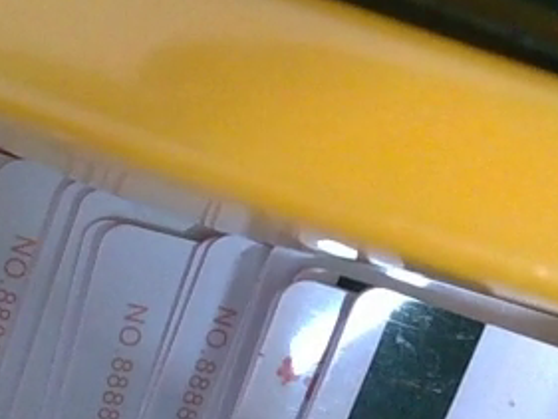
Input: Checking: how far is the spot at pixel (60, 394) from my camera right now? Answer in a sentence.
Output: The range from the camera to the spot at pixel (60, 394) is 9.3 cm.
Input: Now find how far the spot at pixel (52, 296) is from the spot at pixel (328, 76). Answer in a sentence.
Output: Taking depth into account, the spot at pixel (328, 76) and the spot at pixel (52, 296) are 5.2 cm apart.
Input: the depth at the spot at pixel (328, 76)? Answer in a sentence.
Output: The z-distance from the camera to the spot at pixel (328, 76) is 5.2 cm.
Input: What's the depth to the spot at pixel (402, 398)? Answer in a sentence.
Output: The distance between the lens and the spot at pixel (402, 398) is 8.9 cm.
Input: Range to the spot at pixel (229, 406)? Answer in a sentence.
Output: The photo places the spot at pixel (229, 406) at a depth of 9.3 cm.
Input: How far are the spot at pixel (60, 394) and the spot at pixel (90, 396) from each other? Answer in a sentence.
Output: The direct distance between the spot at pixel (60, 394) and the spot at pixel (90, 396) works out to 0.4 cm.
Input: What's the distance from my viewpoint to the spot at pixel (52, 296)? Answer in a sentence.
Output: The distance between the lens and the spot at pixel (52, 296) is 9.0 cm.
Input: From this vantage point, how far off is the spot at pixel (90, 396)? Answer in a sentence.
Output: From where the picture was taken, the spot at pixel (90, 396) is about 9.3 cm away.
